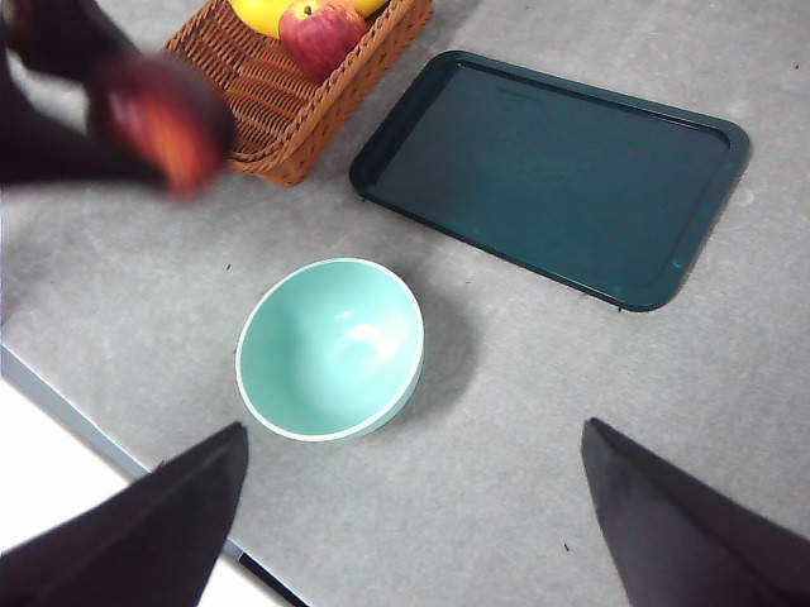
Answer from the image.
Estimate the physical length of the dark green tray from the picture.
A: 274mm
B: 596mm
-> A
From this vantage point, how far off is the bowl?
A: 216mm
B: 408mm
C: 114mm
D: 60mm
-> B
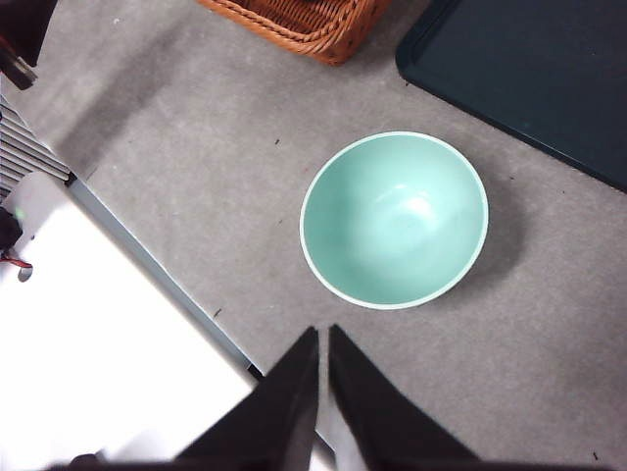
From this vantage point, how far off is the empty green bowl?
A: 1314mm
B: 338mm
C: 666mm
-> B
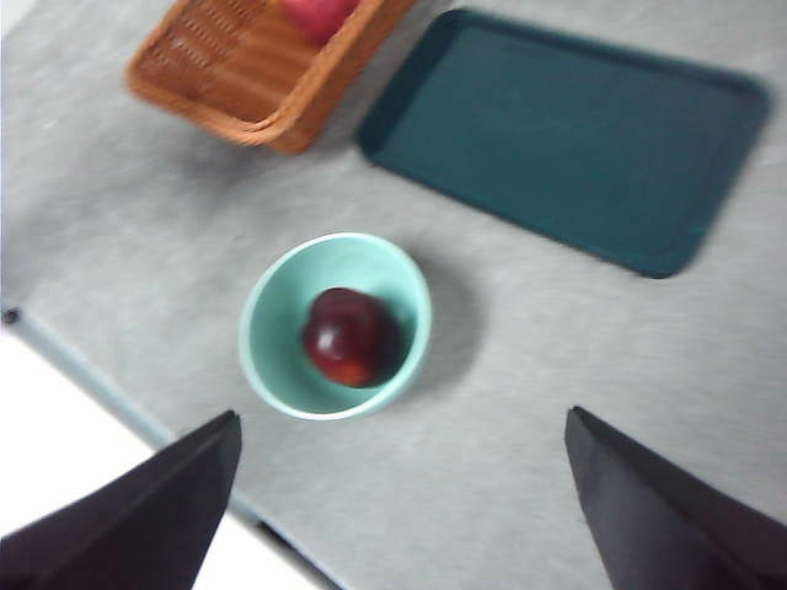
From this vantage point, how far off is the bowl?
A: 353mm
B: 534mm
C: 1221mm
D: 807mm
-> A
